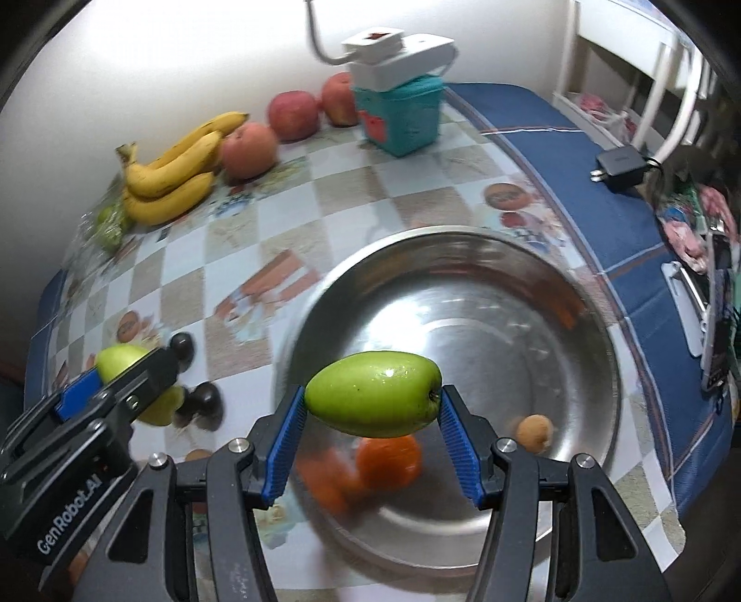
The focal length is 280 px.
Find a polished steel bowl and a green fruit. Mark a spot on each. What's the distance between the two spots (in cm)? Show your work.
Polished steel bowl: pixel (510, 331), depth: about 19.4 cm
Green fruit: pixel (369, 393), depth: about 9.8 cm
Offset across the image: about 10.7 cm
Depth offset = 19.4 - 9.8 = 9.6 cm
Straight-line distance = sqrt(offset across the image^2 + depth offset^2) = sqrt(10.7^2 + 9.6^2) = 14.4 cm
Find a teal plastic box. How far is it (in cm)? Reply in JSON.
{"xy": [399, 120], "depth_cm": 23.3}
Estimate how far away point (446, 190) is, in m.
0.251
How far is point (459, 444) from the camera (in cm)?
8.5
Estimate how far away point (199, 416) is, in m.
0.202
